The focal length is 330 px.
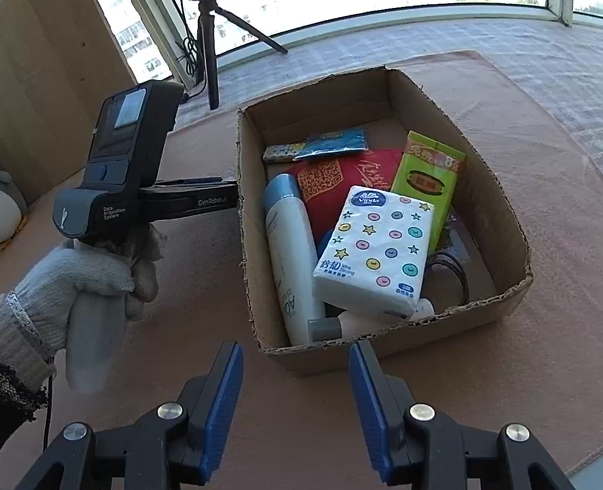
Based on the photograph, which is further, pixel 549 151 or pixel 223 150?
pixel 223 150

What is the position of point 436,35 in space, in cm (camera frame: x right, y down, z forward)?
(24.7, -38.8, 47.5)

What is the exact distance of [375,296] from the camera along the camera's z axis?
0.502ft

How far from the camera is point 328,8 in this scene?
532 mm

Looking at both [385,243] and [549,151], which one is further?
[549,151]

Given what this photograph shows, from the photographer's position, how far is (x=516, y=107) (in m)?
0.32

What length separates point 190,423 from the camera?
71 mm

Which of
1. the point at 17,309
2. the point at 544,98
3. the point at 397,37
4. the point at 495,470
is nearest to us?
the point at 495,470

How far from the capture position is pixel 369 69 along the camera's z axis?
0.987 feet

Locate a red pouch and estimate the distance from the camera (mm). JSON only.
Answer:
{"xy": [336, 173], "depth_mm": 247}

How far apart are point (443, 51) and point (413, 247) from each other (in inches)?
17.95

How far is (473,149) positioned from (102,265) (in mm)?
265

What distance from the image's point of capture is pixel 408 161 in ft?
0.73

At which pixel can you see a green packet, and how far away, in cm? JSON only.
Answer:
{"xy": [428, 173], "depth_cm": 21.7}

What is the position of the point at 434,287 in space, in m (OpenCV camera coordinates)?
(0.097, 0.030, 0.222)

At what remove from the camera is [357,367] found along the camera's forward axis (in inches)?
4.03

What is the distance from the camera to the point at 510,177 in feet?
0.87

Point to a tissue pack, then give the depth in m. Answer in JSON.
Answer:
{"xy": [373, 246], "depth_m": 0.167}

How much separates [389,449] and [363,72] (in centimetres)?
33.3

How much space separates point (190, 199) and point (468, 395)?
9.08 inches
